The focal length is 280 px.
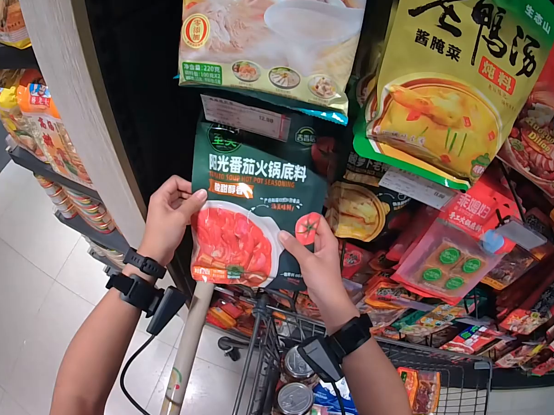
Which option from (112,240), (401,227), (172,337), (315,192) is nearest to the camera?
(315,192)

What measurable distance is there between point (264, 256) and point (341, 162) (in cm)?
21.8

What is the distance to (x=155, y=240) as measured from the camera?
31.5cm

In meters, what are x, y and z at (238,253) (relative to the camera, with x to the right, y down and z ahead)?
(-0.051, 0.062, 0.376)

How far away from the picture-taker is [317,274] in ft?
1.126

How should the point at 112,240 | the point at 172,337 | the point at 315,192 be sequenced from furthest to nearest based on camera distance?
the point at 172,337
the point at 112,240
the point at 315,192

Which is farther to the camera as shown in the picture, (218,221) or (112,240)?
(112,240)

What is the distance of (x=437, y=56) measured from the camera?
195 millimetres

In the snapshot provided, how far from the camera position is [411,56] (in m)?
0.205

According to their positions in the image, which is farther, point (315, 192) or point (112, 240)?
point (112, 240)

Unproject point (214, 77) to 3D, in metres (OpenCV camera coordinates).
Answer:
(-0.052, -0.114, 0.224)

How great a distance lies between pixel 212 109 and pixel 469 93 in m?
0.274

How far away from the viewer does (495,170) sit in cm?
41.6

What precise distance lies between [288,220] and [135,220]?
218 mm

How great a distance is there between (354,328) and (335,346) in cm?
3.2

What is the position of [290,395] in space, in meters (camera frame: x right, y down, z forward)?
(0.044, 0.428, 0.539)

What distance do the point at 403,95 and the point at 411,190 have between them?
0.395ft

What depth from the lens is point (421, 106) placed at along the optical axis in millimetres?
223

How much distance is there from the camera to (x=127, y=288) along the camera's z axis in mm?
284

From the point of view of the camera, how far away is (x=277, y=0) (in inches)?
6.81

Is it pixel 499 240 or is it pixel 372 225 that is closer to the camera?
pixel 499 240

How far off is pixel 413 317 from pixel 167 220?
73.2 cm

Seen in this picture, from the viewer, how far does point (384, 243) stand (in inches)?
24.35
